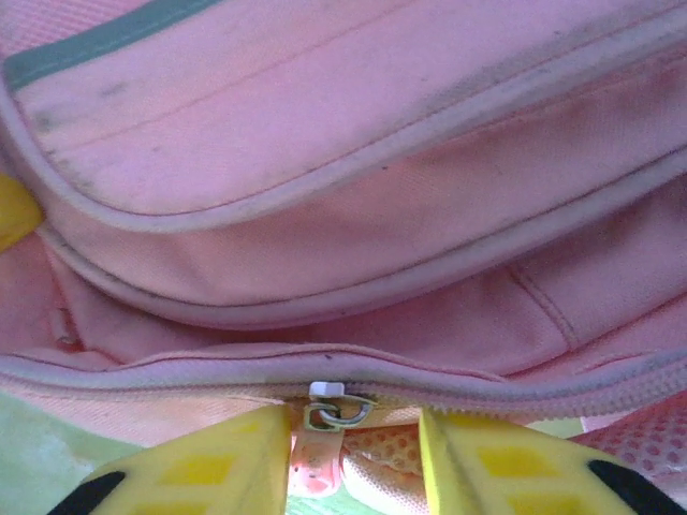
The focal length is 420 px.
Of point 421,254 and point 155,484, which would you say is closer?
point 155,484

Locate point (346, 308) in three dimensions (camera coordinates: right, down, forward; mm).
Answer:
(0, 13, 110)

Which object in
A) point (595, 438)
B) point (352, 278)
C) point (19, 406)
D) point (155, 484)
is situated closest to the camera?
point (155, 484)

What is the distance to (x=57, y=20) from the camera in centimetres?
11.5

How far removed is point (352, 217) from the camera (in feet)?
0.34

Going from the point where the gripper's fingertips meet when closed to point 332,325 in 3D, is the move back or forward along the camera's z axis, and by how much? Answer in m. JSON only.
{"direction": "forward", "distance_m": 0.023}

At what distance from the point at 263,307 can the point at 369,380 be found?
0.04 meters

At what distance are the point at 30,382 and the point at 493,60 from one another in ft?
0.41

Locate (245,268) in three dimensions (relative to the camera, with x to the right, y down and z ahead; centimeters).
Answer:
(-2.6, 0.3, 10.8)

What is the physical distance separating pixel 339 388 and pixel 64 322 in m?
0.09

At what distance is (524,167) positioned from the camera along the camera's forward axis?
0.332ft

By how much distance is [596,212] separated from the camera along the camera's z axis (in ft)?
0.34

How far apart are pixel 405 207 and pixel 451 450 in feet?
0.18

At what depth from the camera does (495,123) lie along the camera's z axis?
3.86 inches

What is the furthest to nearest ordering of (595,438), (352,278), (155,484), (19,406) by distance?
1. (19,406)
2. (352,278)
3. (595,438)
4. (155,484)

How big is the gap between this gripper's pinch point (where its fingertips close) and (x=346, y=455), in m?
0.009

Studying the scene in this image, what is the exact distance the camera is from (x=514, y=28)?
0.09m

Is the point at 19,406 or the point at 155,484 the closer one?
the point at 155,484

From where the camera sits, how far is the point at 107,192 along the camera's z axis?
106 millimetres

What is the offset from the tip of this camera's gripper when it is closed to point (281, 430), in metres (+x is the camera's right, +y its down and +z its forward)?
(-0.014, -0.004, -0.014)

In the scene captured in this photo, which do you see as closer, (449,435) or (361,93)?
(449,435)

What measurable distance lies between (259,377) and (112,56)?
0.310 ft

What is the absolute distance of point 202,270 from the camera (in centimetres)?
10.9

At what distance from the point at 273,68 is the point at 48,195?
7.0cm

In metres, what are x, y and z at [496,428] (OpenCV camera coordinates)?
(0.027, 0.031, 0.075)

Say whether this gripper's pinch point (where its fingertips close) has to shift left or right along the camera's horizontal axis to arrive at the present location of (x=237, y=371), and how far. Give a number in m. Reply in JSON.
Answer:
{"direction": "left", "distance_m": 0.024}

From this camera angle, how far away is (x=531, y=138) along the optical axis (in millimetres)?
100
